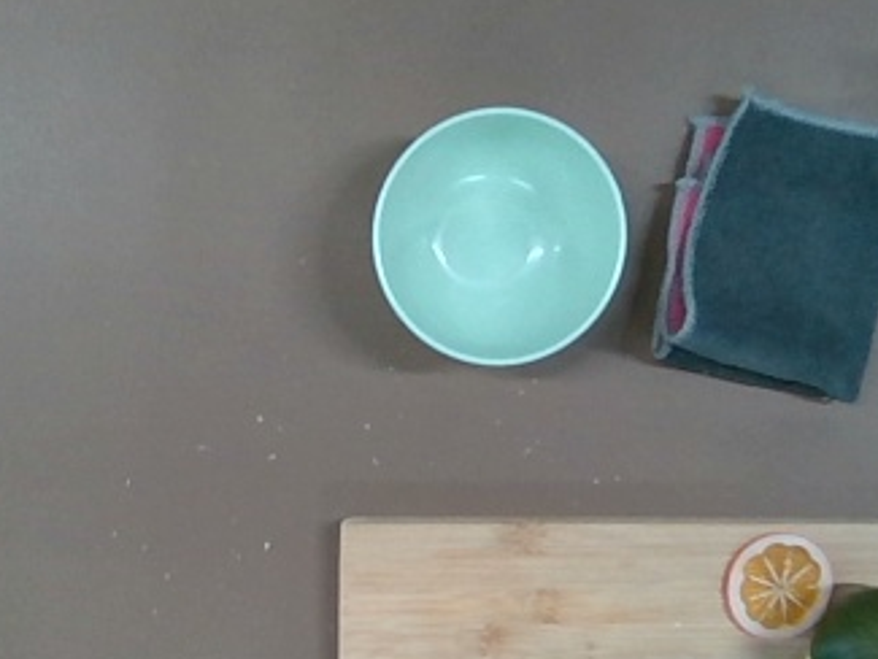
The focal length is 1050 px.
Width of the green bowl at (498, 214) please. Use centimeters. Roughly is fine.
12 centimeters.
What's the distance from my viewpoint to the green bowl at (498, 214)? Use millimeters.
529 millimeters.
